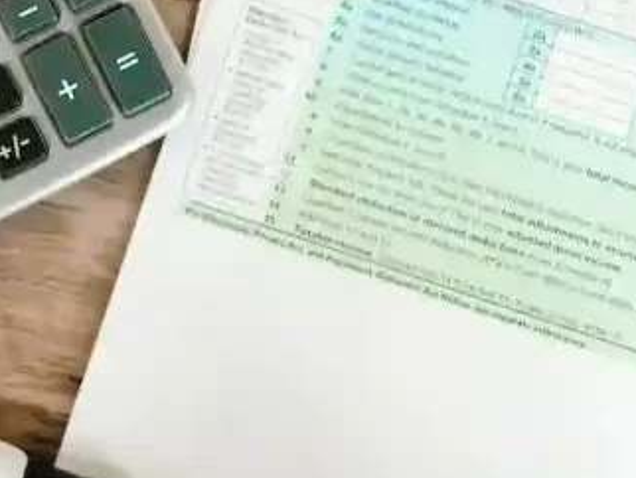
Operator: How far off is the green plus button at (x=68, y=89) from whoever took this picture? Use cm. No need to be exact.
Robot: 49
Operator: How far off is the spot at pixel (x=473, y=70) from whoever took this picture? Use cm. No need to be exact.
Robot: 51
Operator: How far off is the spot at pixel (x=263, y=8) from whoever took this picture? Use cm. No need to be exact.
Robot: 51
